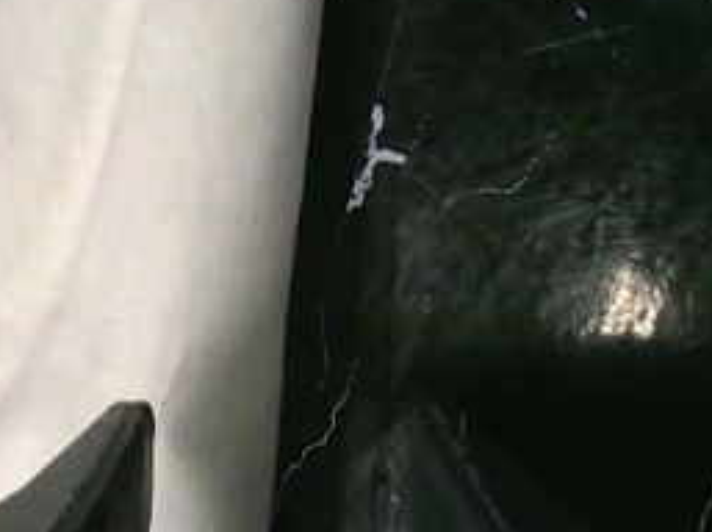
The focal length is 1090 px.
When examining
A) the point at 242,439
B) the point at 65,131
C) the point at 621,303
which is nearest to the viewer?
the point at 621,303

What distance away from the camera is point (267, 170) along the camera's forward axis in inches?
5.97

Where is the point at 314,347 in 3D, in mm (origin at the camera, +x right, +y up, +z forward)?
(-7, -13, 166)

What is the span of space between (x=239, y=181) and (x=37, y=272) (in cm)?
5.8

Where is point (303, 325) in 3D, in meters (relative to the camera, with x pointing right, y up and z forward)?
(-0.008, -0.009, 0.168)

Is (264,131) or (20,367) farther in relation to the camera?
(20,367)

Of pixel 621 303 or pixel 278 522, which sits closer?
pixel 621 303

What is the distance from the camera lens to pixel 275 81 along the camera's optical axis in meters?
0.150

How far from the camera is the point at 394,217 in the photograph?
0.156 metres

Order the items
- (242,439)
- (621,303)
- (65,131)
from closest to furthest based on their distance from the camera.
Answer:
(621,303)
(242,439)
(65,131)

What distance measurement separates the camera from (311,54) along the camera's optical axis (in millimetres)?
152

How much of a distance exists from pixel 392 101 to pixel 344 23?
0.047ft

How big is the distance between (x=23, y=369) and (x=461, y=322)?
0.283 ft

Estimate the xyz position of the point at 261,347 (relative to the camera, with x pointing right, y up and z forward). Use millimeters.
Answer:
(-14, -12, 158)

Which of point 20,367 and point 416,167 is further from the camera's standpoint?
point 20,367

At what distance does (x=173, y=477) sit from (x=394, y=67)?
6.8cm

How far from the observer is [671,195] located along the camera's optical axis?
131 mm

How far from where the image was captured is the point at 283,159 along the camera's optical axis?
0.152 metres

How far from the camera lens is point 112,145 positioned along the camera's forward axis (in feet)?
0.553

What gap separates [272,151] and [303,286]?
0.025 metres

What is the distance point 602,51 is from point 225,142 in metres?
0.052

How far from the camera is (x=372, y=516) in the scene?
0.161 m

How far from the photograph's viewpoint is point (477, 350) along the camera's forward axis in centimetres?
14.9
